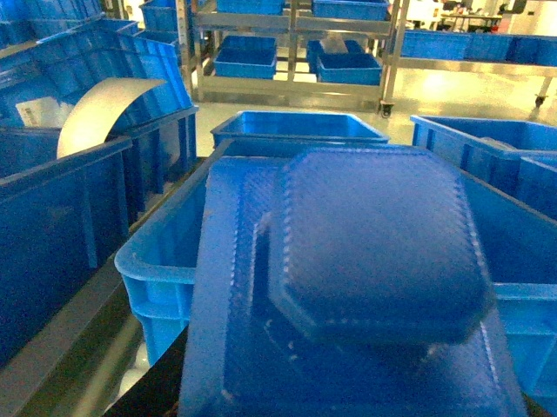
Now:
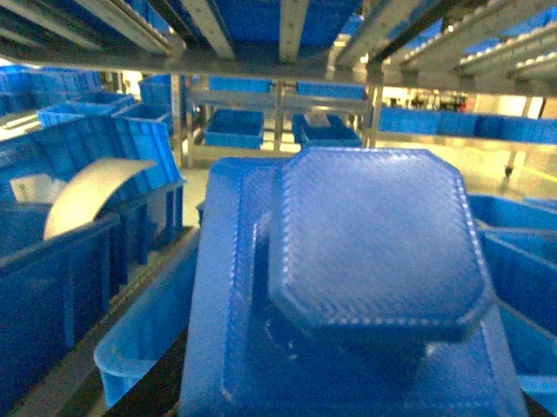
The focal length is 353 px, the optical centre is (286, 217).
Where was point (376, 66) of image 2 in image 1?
out of view
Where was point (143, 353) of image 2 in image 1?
[165, 261]
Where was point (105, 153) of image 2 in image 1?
[111, 73]
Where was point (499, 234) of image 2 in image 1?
[535, 157]
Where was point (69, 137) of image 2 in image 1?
[70, 55]
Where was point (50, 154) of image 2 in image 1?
[52, 74]
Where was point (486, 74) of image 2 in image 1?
out of view
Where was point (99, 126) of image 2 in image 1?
[102, 42]
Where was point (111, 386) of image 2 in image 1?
[134, 288]
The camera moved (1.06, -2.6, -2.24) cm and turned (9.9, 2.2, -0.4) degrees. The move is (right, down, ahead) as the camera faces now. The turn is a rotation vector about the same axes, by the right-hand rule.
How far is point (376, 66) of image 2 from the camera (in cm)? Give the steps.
Same point in image 1: out of view, so can't triangulate
Depth by eye ~ 88.2 cm
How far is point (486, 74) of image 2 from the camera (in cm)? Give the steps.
Same point in image 1: out of view, so can't triangulate
Depth by eye ~ 85.8 cm
